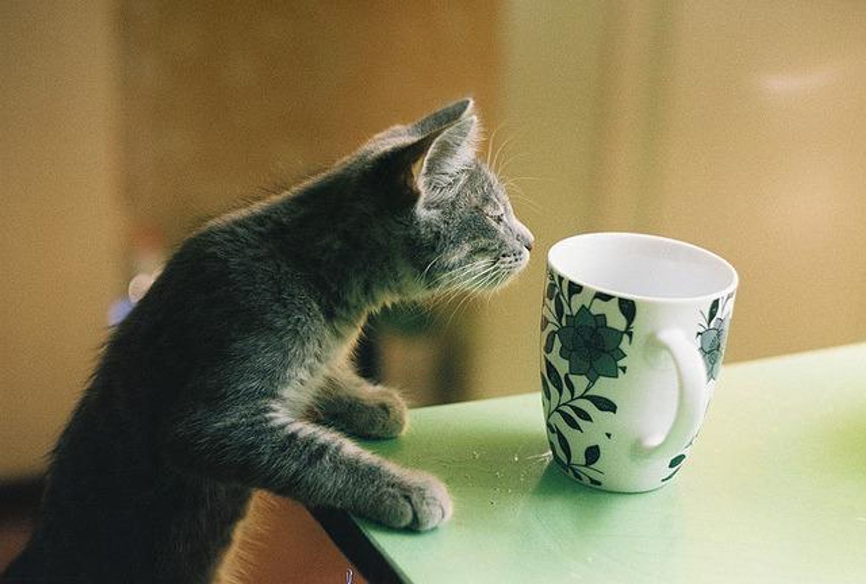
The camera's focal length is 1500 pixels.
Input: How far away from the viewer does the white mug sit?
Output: 64.2 cm
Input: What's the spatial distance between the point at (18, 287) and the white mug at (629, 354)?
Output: 29.0 cm
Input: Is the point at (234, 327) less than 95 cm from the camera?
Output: yep
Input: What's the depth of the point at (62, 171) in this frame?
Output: 70.3 cm
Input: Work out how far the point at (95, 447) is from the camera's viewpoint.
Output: 68.8 cm
